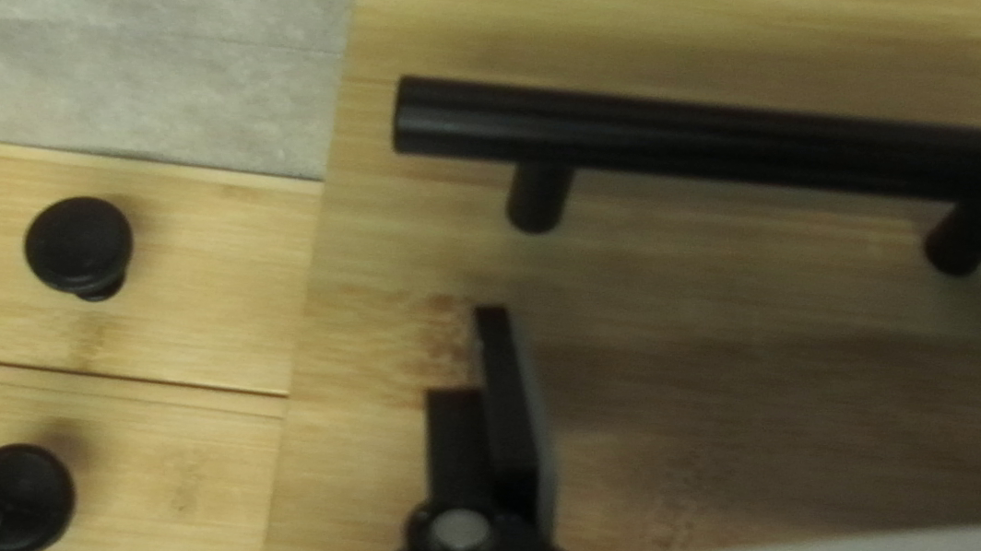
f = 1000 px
- How much distance separates the camera from the round black knob at (x=78, y=236)? (Unit: centimetres)
- 29.0 cm
- need width of the round black knob at (x=78, y=236)
(Unit: centimetres)
- 3.1 cm
